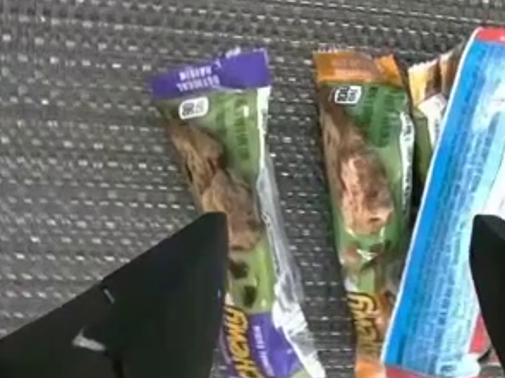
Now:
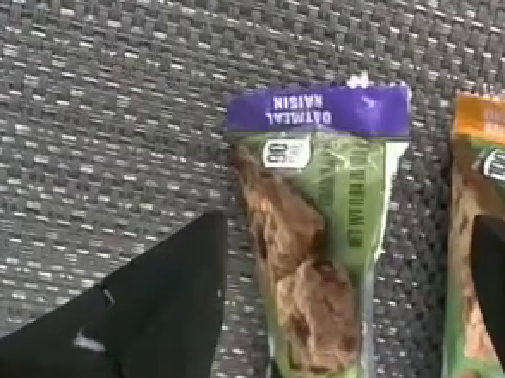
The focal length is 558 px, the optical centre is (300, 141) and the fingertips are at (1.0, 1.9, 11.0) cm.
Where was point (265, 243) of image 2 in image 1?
[191, 171]
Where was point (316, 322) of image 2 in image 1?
[230, 215]
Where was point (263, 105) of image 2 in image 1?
[174, 79]
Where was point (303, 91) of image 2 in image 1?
[198, 65]
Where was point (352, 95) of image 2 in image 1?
[230, 62]
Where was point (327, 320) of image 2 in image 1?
[237, 213]
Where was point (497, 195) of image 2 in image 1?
[342, 114]
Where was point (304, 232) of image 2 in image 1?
[211, 157]
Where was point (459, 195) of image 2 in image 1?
[324, 119]
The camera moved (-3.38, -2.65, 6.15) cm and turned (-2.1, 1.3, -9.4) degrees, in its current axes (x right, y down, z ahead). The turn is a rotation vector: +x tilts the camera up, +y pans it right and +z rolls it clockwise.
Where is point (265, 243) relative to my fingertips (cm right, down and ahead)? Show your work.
In image 1: (191, 171)
Lens distortion: small
Corrected for the turn = (191, 171) rotated by (2.1, -1.3, 9.4) degrees = (176, 131)
Shift in y = 131 - 243 = -112 px
Pixels from centre = 131 - 141 = -10 px
Depth = (focal length * move down - pixels from centre * move ahead) / shift = (558 * (-2.65) - (-10) * 6.15) / (-112) = (-1478.7 - (-61.5)) / (-112) = -1417.2 / (-112) = 12.7 cm
Right of the camera = (x - centre x) * depth / focal length = (265 - 300) * 12.7 / 558 = -0.8 cm
Down from the camera = (y - centre y) * depth / focal length = (243 - 141) * 12.7 / 558 = 2.3 cm
Offset = (right, down, depth) - fingertips = (-0.8, 2.3, 12.7) - (1.0, 1.9, 11.0) = (-1.8, 0.4, 1.7) cm
Between the fingers? maybe
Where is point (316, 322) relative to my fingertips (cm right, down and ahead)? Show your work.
In image 1: (230, 215)
Lens distortion: small
Corrected for the turn = (230, 215) rotated by (2.1, -1.3, 9.4) degrees = (208, 181)
Shift in y = 181 - 322 = -141 px
Pixels from centre = 181 - 141 = 40 px
Depth = (focal length * move down - pixels from centre * move ahead) / shift = (558 * (-2.65) - 40 * 6.15) / (-141) = (-1478.7 - 246) / (-141) = -1724.7 / (-141) = 12.2 cm
Right of the camera = (x - centre x) * depth / focal length = (316 - 300) * 12.2 / 558 = 0.3 cm
Down from the camera = (y - centre y) * depth / focal length = (322 - 141) * 12.2 / 558 = 4.0 cm
Offset = (right, down, depth) - fingertips = (0.3, 4.0, 12.2) - (1.0, 1.9, 11.0) = (-0.7, 2.1, 1.2) cm
Between the fingers? no
